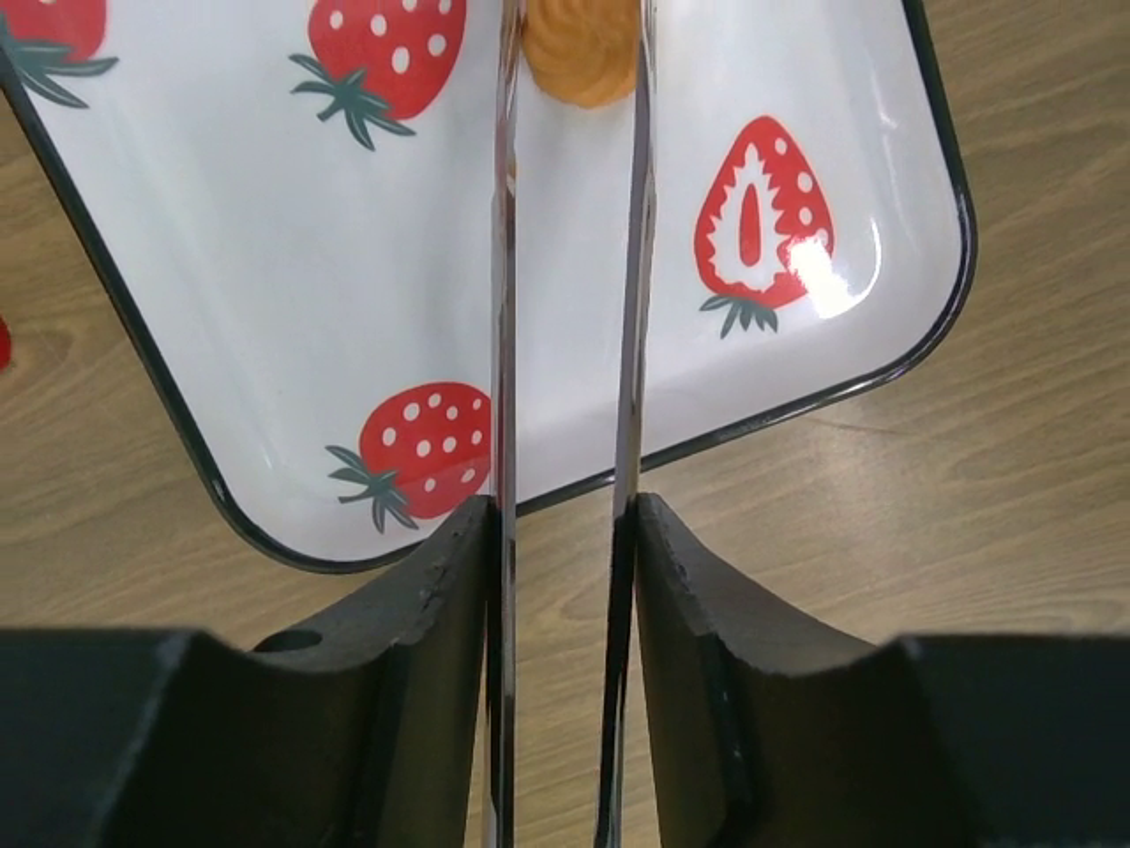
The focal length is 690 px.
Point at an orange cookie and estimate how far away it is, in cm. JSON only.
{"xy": [578, 43], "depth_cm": 20.4}
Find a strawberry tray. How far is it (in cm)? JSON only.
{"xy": [269, 166], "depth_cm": 22.5}
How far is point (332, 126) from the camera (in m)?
0.222
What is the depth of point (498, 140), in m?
0.223
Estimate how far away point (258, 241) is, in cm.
22.9
